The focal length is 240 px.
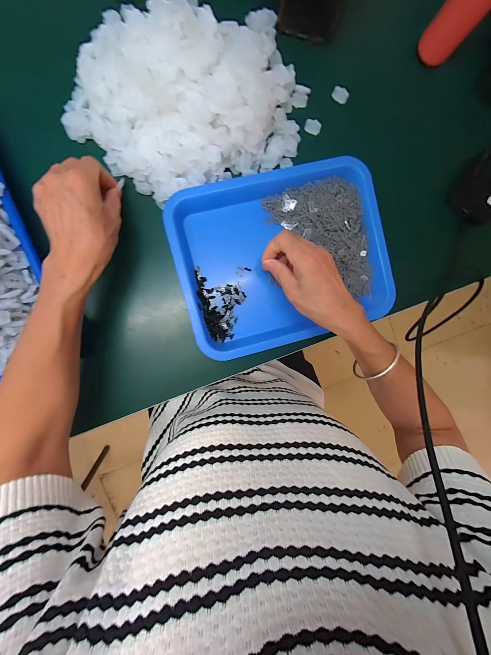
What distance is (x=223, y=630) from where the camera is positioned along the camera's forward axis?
0.129 meters

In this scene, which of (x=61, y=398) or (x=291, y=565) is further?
(x=61, y=398)

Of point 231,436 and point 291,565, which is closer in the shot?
point 291,565

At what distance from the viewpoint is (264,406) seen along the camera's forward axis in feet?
0.943

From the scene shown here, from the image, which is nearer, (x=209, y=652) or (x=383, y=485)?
(x=209, y=652)

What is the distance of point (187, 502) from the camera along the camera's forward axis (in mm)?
188

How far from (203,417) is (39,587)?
15.9 centimetres

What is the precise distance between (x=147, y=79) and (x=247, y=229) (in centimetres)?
18.5

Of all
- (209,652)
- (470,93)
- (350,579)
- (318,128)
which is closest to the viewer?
(209,652)

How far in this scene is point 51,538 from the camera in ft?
0.595

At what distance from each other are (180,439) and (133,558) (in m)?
0.092

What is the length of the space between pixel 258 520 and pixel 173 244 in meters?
0.296

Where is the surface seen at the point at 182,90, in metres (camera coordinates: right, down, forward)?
(-0.068, -0.257, 0.255)

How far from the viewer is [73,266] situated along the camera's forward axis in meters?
0.237

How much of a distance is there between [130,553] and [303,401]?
222 millimetres

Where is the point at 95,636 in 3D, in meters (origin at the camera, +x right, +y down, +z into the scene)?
(-0.087, 0.179, 0.137)

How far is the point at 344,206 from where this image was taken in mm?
324

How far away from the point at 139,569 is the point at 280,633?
9.7 centimetres

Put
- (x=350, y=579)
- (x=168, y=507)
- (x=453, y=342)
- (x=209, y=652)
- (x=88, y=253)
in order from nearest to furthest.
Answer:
(x=209, y=652) < (x=350, y=579) < (x=168, y=507) < (x=88, y=253) < (x=453, y=342)

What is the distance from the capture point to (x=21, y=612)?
14.4 cm

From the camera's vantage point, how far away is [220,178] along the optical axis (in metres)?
0.313

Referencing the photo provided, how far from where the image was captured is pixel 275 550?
16.1 cm

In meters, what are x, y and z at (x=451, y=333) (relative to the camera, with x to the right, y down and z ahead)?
(0.990, 0.029, 1.127)
